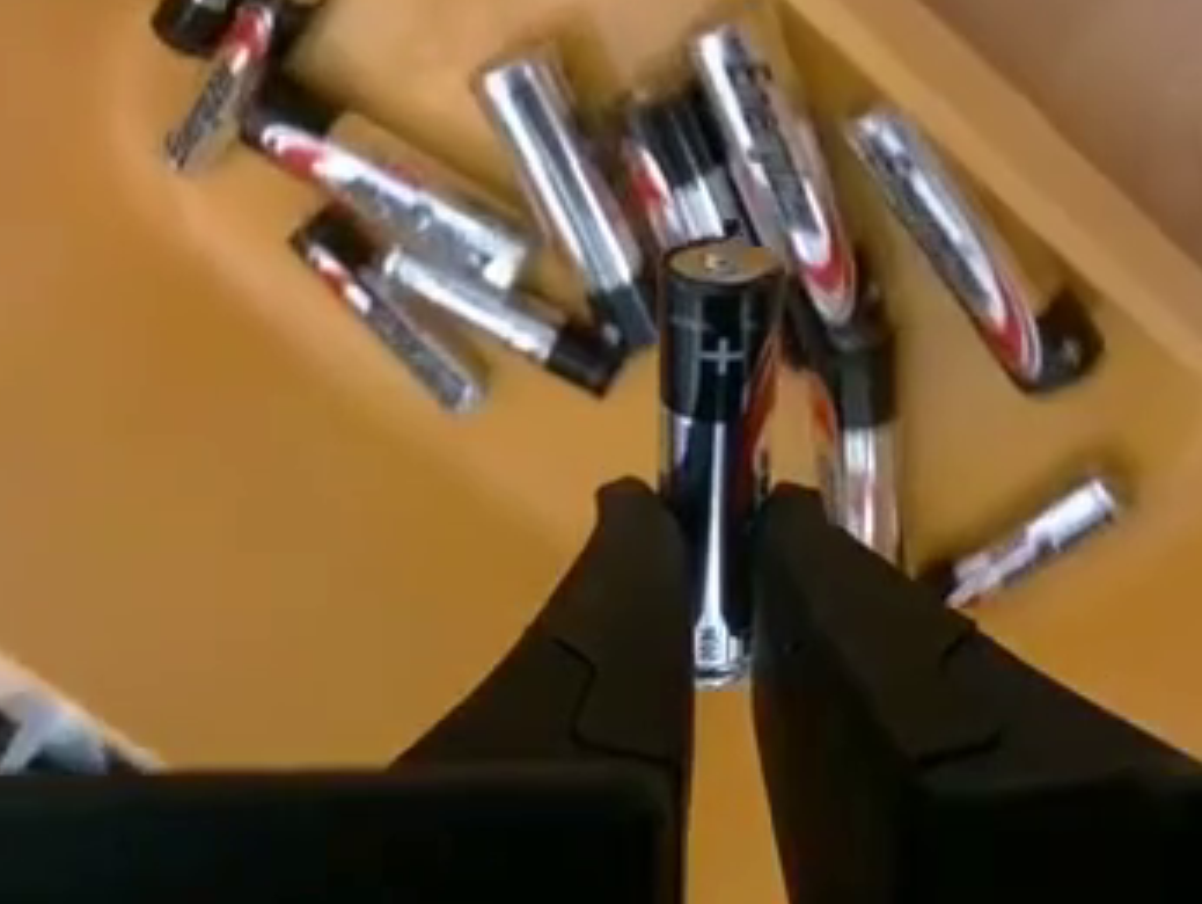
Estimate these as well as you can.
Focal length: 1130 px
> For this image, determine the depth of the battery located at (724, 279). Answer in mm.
Roughly 97 mm
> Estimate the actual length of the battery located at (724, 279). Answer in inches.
Roughly 1.5 in
